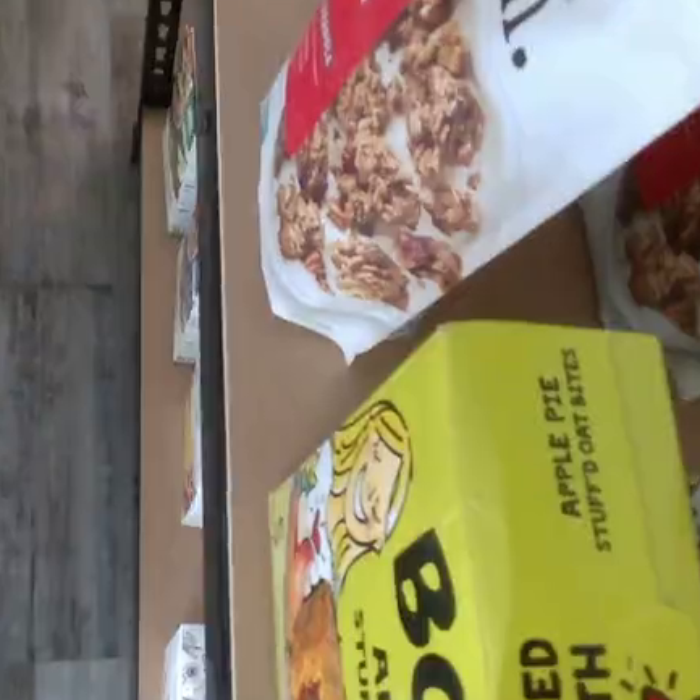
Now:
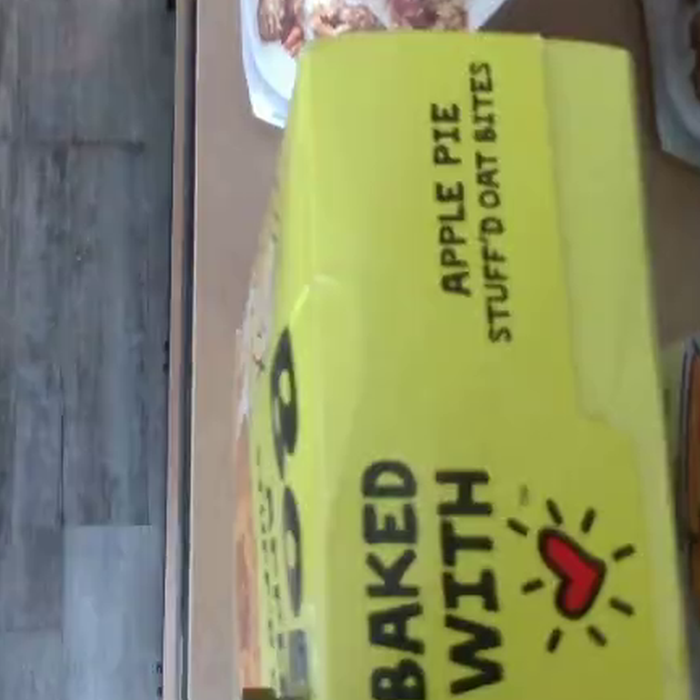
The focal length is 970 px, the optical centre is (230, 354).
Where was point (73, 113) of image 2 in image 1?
[43, 258]
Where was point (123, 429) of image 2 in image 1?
[93, 562]
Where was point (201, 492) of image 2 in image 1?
[243, 640]
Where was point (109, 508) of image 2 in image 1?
[79, 642]
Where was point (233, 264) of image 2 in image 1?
[261, 438]
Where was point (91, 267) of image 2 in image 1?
[61, 403]
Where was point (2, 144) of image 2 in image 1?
out of view
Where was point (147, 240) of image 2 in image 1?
[115, 376]
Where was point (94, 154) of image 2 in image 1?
[64, 296]
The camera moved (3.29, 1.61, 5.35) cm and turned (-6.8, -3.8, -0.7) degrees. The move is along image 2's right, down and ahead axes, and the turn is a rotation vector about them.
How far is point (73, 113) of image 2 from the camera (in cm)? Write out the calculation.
Match in image 1: (43, 258)
Lens distortion: small
With the camera's turn undone = (43, 258) rotated by (6.8, 3.8, 0.7) degrees = (108, 140)
Disparity in x = 108 − 73 = 35 px
Pixels from centre = 108 − 230 = -122 px
Depth = (focal length × move right − pixels from centre × move ahead) / disparity = (970 × 3.29 − (-122) × 5.35) / 35 = (3191.3 − (-652.7)) / 35 = 3844 / 35 = 109.8 cm
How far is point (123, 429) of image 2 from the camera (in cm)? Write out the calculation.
Match in image 1: (93, 562)
Lens distortion: small
With the camera's turn undone = (93, 562) rotated by (6.8, 3.8, 0.7) degrees = (158, 442)
Disparity in x = 158 − 123 = 35 px
Pixels from centre = 158 − 230 = -72 px
Depth = (focal length × move right − pixels from centre × move ahead) / disparity = (970 × 3.29 − (-72) × 5.35) / 35 = (3191.3 − (-385.2)) / 35 = 3576.5 / 35 = 102.2 cm
